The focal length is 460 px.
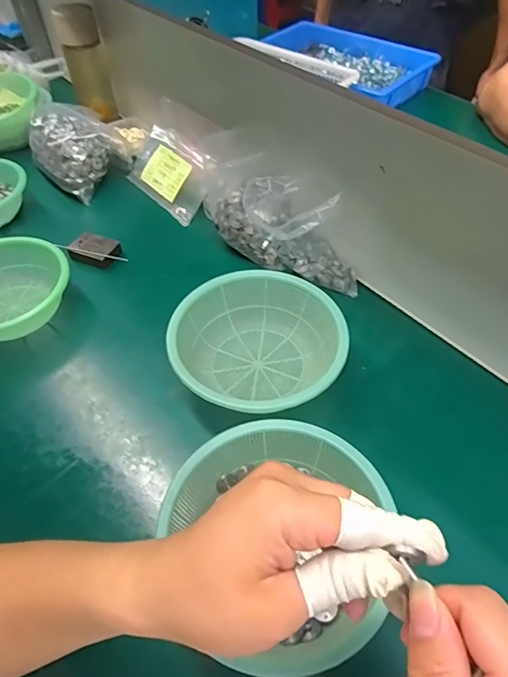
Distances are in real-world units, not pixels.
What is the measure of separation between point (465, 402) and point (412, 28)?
97.1 cm

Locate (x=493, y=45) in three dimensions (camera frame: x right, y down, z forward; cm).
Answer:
(58.2, -71.0, 111.2)

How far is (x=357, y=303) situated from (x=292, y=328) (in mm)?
100

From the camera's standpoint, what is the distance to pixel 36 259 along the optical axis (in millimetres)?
641

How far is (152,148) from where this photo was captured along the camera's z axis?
79.1cm

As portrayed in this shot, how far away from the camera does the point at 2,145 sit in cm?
87.2

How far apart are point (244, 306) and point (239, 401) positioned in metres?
0.157

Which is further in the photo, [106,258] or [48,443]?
[106,258]

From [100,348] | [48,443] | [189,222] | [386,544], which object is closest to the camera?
[386,544]

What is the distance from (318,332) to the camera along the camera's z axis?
53.7 centimetres

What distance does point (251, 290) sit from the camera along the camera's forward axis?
1.836 ft

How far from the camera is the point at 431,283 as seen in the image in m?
0.724

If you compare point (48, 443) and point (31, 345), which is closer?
point (48, 443)

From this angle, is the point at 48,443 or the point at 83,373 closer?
the point at 48,443

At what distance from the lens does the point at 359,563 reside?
200mm

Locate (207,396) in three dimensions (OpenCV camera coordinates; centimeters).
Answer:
(-4.4, 5.6, 44.2)

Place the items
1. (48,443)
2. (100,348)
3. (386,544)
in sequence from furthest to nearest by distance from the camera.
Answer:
(100,348), (48,443), (386,544)

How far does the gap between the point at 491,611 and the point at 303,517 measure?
0.081 meters

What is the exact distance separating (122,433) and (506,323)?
1.888 feet

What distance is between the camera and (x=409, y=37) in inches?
42.20

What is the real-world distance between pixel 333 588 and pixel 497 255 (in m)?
0.620

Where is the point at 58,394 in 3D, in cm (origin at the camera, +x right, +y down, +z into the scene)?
(-22.7, 6.6, 53.5)

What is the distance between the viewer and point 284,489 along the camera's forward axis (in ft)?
0.680
